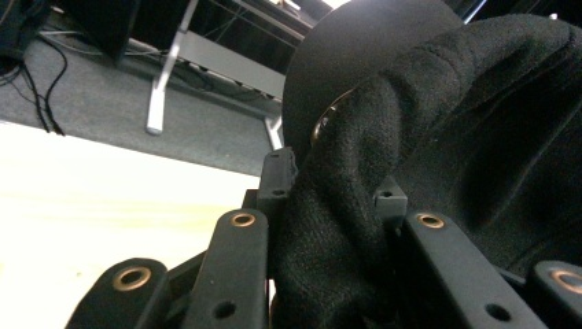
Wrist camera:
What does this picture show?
It shows a close view of a gripper with a black, cap-like fabric item between its fingers, above a pale surface.

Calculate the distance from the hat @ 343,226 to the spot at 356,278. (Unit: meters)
0.013 m

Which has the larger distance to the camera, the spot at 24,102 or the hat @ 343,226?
the spot at 24,102

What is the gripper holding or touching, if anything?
It appears to be holding a black fabric item that looks like a cap.

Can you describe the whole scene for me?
A black fabric item, which looks like a cap, fills much of the right side of the view, between the dark fingers of a gripper. To the left is a bright, pale surface, and behind it are a grey floor, dark cables and a light-coloured metal frame.

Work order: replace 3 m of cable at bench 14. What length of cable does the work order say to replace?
The work order says to replace 3 m of cable.

